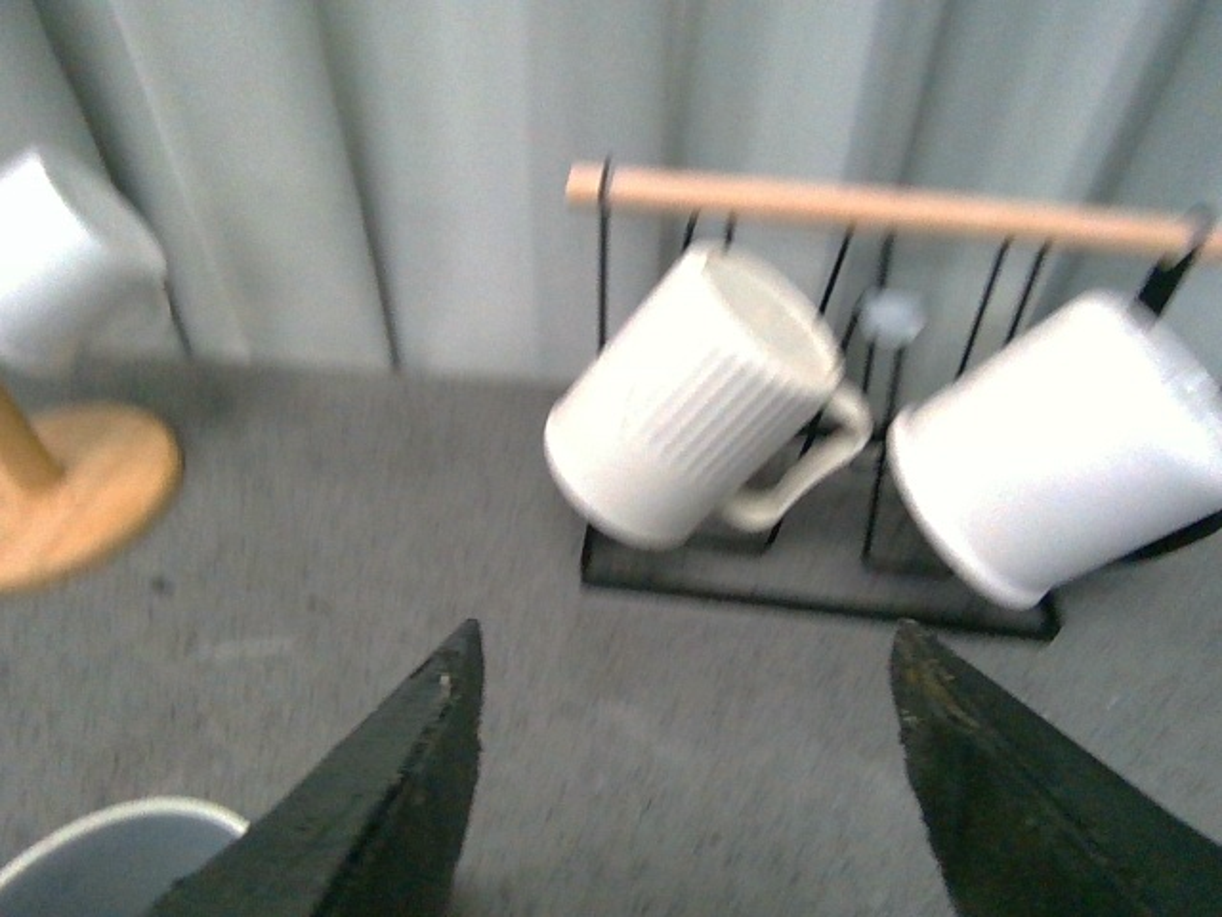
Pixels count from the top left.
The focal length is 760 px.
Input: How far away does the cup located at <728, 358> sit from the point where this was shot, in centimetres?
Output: The depth is 25.3 centimetres.
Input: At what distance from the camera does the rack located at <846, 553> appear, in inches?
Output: The depth is 14.9 inches.
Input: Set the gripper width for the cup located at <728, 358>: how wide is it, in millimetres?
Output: Something like 119 millimetres.
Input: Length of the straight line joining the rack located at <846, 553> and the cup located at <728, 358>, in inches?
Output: Approximately 6.6 inches.
